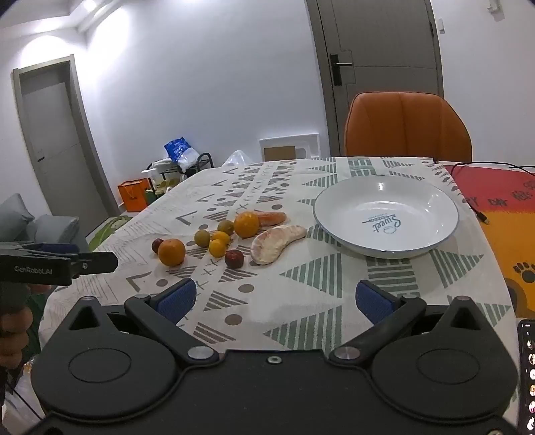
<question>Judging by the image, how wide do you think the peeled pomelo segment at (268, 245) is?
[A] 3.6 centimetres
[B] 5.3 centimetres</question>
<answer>[A] 3.6 centimetres</answer>
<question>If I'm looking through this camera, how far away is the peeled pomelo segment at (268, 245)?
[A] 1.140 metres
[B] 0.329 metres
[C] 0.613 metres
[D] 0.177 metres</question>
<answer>[B] 0.329 metres</answer>
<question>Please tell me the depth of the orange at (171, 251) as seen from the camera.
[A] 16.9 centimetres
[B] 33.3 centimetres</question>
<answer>[B] 33.3 centimetres</answer>
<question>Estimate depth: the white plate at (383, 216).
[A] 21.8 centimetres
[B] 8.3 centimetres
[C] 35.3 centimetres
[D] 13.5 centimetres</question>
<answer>[C] 35.3 centimetres</answer>
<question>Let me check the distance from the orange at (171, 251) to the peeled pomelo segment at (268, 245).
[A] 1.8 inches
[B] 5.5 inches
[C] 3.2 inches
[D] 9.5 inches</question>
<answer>[B] 5.5 inches</answer>
